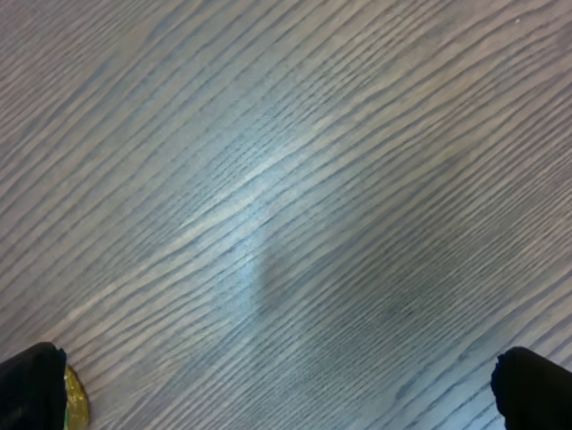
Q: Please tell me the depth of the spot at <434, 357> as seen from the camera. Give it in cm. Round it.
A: 27 centimetres
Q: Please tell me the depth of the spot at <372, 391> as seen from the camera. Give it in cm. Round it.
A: 27 centimetres
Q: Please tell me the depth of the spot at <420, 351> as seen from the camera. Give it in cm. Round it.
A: 27 centimetres
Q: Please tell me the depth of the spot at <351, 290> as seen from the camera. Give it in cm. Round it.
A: 27 centimetres
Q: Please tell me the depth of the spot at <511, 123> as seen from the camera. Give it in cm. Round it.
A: 27 centimetres
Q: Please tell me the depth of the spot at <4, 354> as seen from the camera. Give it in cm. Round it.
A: 29 centimetres
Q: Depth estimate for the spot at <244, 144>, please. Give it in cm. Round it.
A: 28 centimetres
